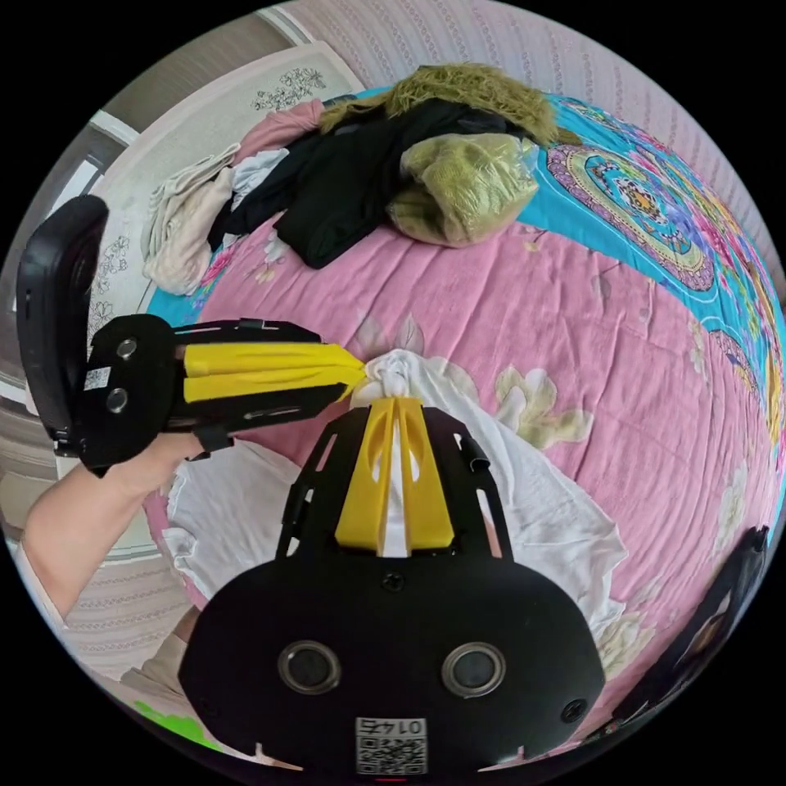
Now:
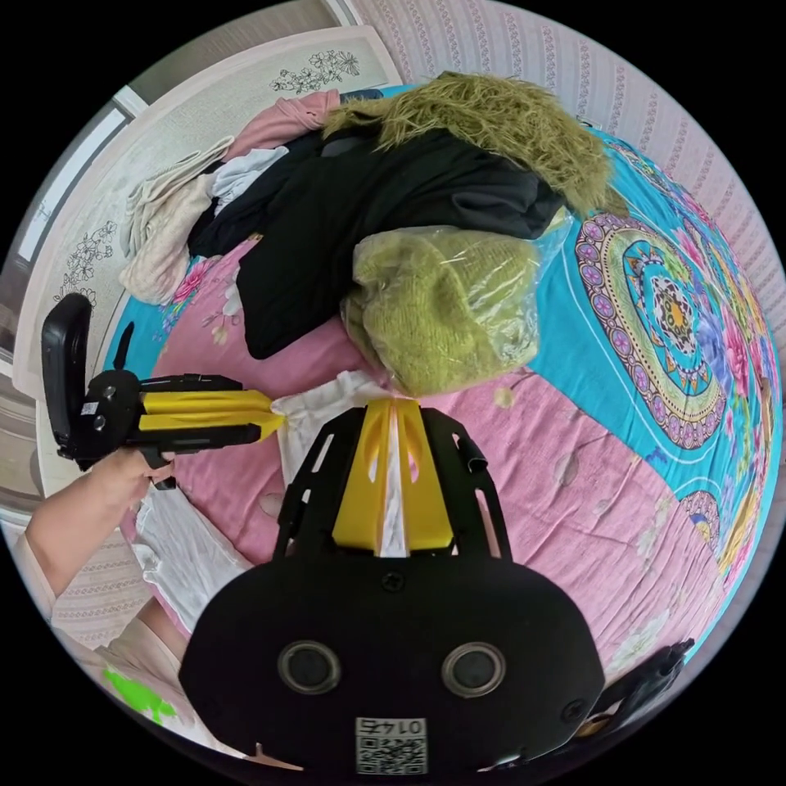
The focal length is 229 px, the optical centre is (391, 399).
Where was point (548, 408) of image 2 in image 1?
[567, 249]
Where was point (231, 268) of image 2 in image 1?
[265, 234]
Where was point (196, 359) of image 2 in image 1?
[241, 304]
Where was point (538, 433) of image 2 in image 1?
[567, 265]
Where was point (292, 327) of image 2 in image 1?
[347, 234]
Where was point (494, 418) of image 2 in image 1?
[531, 258]
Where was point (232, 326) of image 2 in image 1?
[279, 264]
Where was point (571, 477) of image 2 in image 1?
[608, 292]
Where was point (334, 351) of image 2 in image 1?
[387, 246]
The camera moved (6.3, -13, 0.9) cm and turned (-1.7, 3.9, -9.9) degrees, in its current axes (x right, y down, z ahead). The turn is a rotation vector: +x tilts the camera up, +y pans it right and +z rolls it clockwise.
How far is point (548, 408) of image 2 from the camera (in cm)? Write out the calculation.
In image 1: (567, 249)
Lens distortion: too large to triangulate
Estimated depth ≈ 15.8 cm
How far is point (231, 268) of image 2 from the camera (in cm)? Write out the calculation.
In image 1: (265, 234)
Lens distortion: too large to triangulate
Estimated depth ≈ 27.8 cm
